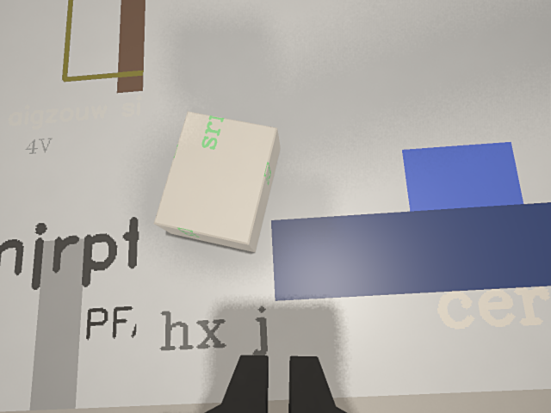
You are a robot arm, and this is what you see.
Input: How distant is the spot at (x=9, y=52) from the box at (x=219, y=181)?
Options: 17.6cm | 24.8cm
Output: 17.6cm
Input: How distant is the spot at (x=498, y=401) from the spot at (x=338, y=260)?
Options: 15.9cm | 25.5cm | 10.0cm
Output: 10.0cm
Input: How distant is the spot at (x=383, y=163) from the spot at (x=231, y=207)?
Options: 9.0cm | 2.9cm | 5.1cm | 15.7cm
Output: 9.0cm
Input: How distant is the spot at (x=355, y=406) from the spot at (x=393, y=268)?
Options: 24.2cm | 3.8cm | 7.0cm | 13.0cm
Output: 7.0cm
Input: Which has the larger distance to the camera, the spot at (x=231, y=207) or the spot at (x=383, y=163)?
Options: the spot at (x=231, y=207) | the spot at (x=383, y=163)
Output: the spot at (x=383, y=163)
